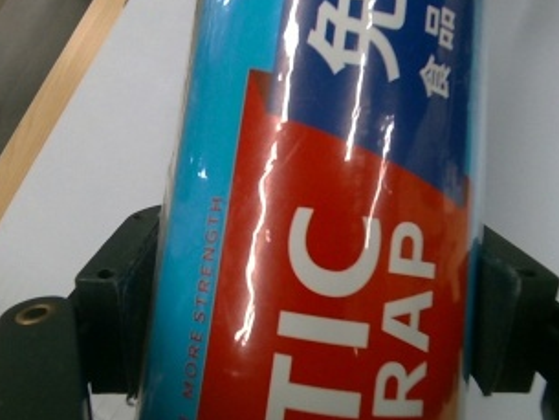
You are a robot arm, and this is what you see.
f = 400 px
Question: Find the tube and give the pixel. If something is missing from the image, reply none.
Answer: (325, 226)

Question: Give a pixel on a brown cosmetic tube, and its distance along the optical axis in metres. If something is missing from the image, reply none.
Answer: none

Question: distance camera the surface at (19, 378)
Give it in metres.
Answer: 0.052

